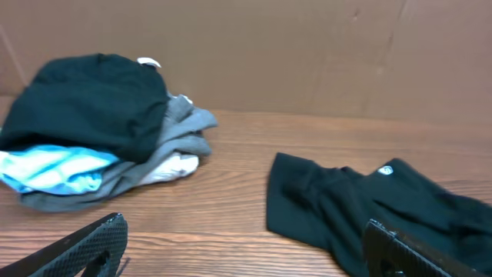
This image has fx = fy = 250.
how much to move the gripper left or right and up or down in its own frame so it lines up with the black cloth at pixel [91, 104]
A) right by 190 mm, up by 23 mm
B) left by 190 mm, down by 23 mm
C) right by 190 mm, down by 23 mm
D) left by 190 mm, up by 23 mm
B

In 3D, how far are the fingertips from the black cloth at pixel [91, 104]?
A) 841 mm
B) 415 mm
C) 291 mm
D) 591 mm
C

